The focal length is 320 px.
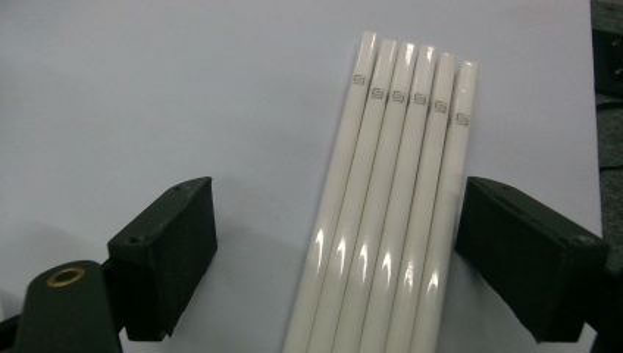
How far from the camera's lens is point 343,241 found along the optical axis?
0.10 metres

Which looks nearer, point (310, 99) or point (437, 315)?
point (437, 315)

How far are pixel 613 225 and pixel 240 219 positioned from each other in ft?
3.51

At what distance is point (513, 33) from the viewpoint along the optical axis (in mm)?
148

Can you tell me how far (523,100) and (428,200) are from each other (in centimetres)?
6.9

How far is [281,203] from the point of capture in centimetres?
10.9

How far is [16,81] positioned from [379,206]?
0.16m

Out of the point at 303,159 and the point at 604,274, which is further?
the point at 303,159

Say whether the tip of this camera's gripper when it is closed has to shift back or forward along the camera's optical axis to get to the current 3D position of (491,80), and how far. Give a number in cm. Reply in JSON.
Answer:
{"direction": "forward", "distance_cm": 2.2}

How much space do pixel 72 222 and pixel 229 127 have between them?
0.06 meters

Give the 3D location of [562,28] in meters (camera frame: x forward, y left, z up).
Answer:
(0.149, -0.119, 0.070)

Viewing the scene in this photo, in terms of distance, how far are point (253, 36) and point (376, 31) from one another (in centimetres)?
5.7

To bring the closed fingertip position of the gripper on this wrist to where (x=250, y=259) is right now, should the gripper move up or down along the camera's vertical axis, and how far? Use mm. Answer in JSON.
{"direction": "down", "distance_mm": 20}

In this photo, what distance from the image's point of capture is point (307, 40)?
14.6 centimetres

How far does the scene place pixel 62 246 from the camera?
0.10 m

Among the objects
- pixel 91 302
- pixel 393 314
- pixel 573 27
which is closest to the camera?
pixel 91 302

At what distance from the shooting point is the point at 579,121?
12.5 cm

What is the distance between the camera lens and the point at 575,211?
0.11 metres

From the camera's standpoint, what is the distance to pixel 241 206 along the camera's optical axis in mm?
108

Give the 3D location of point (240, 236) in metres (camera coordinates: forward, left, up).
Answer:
(0.104, 0.023, -0.019)

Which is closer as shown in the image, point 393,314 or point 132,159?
point 393,314

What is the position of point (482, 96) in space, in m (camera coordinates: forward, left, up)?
(0.131, -0.071, 0.033)

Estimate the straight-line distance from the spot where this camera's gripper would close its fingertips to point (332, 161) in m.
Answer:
0.01

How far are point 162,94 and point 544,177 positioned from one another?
0.492 ft

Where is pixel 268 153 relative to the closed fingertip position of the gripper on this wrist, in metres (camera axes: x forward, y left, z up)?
(0.006, 0.024, 0.015)

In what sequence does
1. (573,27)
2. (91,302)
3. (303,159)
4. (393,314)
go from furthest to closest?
(573,27)
(303,159)
(393,314)
(91,302)

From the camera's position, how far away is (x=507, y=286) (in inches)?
2.75
